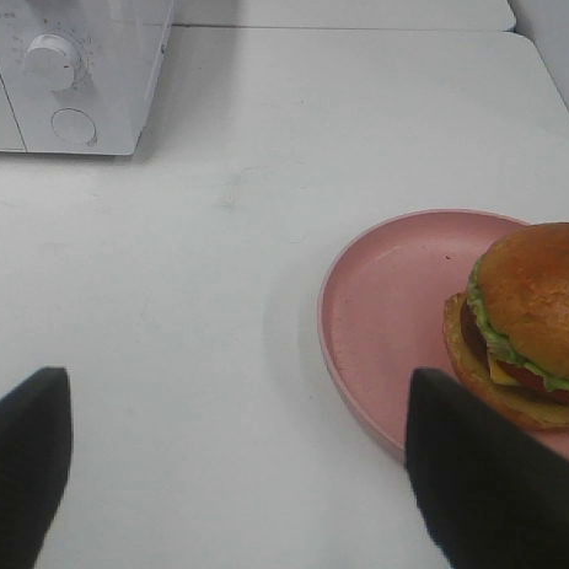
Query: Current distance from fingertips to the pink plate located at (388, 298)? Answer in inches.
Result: 13.1 inches
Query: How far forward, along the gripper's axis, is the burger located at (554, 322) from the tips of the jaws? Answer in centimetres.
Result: 17.9 centimetres
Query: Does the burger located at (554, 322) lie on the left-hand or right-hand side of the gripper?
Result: right
